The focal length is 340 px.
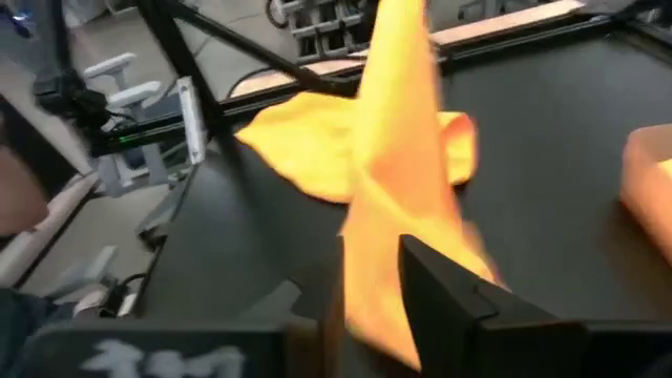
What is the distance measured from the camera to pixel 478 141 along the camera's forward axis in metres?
0.44

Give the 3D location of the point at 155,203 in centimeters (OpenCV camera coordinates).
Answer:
(-105.0, 7.2, 194.7)

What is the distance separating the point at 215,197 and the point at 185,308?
171mm

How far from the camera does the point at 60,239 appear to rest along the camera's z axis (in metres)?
1.93

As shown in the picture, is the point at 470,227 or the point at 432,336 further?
the point at 470,227

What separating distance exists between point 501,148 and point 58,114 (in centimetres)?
73.8

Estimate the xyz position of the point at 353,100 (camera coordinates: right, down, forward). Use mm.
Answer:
(25, -146, 550)

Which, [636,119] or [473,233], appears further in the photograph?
[636,119]

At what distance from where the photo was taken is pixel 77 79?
1.985ft

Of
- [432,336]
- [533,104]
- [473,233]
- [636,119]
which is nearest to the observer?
[432,336]

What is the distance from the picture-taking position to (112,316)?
1.105 ft

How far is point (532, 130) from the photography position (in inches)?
16.82

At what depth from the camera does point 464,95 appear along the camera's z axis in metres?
0.52

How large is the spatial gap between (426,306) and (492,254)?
0.899 feet

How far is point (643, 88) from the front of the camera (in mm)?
434

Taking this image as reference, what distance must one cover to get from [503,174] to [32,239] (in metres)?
2.53

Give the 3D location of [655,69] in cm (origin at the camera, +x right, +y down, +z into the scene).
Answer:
(42.6, -16.2, 45.3)

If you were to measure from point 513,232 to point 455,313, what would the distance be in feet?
1.01

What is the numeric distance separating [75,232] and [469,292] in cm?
244.7

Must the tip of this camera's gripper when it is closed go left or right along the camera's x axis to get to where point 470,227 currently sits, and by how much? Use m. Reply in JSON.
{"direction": "right", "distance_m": 0.126}

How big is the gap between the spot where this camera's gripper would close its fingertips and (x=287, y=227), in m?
0.31

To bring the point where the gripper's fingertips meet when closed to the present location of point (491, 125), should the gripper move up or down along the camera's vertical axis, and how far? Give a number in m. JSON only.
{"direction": "up", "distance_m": 0.106}

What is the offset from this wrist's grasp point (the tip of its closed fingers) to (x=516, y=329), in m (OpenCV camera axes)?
(0.015, 0.001, -0.061)

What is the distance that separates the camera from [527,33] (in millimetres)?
578

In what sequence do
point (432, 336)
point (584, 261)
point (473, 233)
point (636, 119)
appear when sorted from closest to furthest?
1. point (432, 336)
2. point (584, 261)
3. point (473, 233)
4. point (636, 119)

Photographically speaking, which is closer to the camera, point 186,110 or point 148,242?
point 148,242

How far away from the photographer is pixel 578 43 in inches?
21.50
